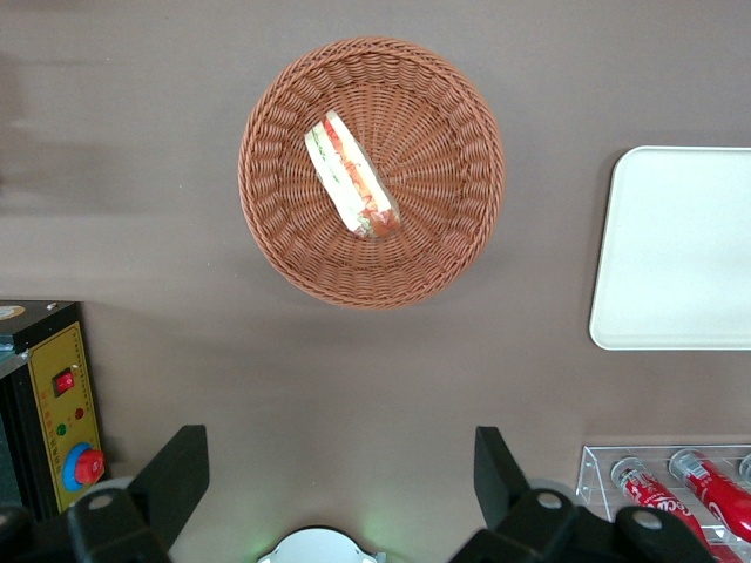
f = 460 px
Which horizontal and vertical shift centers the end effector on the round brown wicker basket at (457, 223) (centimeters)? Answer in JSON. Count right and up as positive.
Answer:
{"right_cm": 10.9, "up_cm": 6.4}
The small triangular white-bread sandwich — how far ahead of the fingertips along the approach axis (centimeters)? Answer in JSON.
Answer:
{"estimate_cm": 31.3}
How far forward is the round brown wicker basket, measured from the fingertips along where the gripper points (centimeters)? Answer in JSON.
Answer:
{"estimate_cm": 40.0}
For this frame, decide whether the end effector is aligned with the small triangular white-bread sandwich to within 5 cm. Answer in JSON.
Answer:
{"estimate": false}
